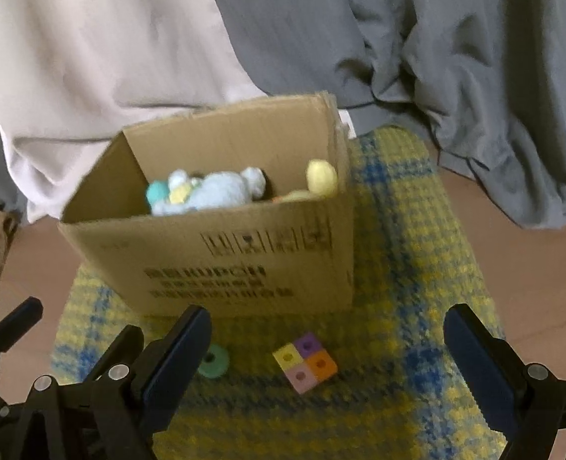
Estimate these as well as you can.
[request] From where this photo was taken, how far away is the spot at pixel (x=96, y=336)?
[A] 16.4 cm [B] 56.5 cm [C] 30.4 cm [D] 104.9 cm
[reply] [C]
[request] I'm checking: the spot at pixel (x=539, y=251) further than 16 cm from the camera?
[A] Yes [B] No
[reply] [A]
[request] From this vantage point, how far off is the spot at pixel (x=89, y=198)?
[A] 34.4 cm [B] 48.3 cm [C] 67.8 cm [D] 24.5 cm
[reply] [D]
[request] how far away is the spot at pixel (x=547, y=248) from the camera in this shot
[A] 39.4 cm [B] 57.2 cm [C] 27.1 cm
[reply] [C]
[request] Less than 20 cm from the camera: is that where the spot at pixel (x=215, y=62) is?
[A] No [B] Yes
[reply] [A]
